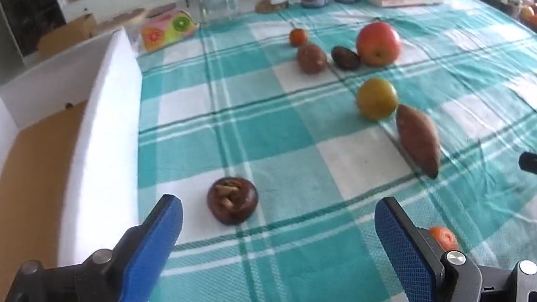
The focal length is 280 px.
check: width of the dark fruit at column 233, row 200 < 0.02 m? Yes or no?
No
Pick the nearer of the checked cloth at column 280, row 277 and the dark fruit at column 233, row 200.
checked cloth
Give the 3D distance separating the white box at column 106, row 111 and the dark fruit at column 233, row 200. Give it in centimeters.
15.8
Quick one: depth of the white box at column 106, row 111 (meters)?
0.250
